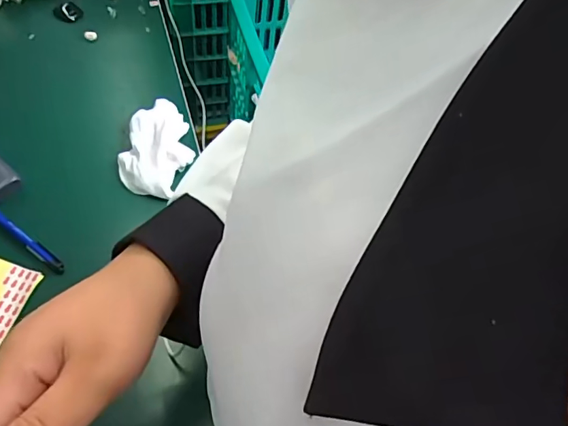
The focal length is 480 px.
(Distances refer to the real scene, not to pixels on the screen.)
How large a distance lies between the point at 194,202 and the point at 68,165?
452 mm

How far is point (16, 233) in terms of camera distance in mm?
486

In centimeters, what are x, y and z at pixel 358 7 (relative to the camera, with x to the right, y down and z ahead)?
(2.8, -7.9, 18.3)

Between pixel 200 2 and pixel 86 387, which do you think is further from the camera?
pixel 200 2

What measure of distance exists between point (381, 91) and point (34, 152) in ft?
1.900

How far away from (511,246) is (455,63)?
2.61 inches

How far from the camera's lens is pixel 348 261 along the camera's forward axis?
16.7cm

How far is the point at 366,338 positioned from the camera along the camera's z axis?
0.153 metres

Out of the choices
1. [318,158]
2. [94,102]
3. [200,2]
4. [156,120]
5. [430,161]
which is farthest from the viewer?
[200,2]

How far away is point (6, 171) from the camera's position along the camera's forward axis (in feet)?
1.673

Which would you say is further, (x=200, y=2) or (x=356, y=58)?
(x=200, y=2)

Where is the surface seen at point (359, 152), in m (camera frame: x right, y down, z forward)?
(0.027, -0.022, 0.177)

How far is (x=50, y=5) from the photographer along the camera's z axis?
67.9cm

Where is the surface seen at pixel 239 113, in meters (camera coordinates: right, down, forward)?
(-0.076, -0.171, 0.806)

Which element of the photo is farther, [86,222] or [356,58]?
[86,222]

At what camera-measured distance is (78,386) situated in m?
0.192

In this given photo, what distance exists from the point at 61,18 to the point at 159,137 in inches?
11.89

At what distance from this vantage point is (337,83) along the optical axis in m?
0.189

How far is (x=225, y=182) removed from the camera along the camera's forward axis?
0.290m

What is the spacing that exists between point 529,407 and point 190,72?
849 millimetres

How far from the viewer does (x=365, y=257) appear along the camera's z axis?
16.4cm

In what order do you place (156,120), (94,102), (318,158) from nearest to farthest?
(318,158) → (156,120) → (94,102)

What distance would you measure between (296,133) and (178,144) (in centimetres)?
40.3
